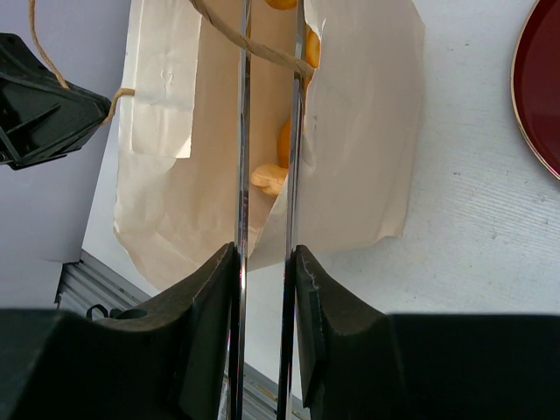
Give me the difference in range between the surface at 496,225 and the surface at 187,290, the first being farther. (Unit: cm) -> 26.4 cm.
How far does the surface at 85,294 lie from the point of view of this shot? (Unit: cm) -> 76.2 cm.
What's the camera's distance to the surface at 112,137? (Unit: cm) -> 74.9 cm.
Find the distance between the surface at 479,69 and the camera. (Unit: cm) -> 37.6 cm.
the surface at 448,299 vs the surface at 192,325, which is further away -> The surface at 448,299.
